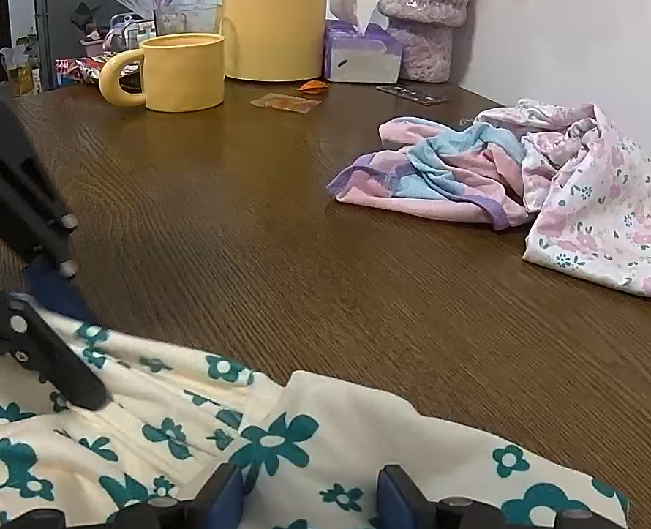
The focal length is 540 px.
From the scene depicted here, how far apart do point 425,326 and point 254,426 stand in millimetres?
130

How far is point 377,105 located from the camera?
0.645m

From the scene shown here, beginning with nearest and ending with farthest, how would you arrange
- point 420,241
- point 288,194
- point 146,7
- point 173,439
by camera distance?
point 173,439
point 420,241
point 288,194
point 146,7

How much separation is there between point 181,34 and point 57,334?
0.571 meters

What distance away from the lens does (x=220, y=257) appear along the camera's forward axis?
329 millimetres

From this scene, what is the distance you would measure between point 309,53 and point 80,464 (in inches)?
25.84

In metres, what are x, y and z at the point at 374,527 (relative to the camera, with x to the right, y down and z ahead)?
(0.013, 0.067, 0.129)

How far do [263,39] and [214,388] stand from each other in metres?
0.580

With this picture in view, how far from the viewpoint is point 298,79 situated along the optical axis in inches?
28.05

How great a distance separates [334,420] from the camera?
0.158 metres

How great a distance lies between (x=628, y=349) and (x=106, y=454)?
0.282m

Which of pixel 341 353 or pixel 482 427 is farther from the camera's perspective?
pixel 341 353

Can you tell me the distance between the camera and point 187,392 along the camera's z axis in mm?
202

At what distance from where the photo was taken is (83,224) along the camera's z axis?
361 millimetres

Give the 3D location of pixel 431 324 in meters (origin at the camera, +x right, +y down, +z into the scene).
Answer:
(0.057, 0.031, 0.289)

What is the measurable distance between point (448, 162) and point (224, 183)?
0.172 metres

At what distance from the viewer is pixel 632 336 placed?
29.8cm

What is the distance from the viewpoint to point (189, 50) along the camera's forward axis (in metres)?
0.552

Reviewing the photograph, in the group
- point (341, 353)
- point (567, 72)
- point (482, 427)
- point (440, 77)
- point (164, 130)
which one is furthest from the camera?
point (440, 77)

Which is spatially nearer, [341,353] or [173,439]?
[173,439]

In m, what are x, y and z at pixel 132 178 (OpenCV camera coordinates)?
(-0.155, -0.074, 0.426)

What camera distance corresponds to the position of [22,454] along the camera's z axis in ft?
0.506

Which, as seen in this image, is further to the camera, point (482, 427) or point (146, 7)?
point (146, 7)
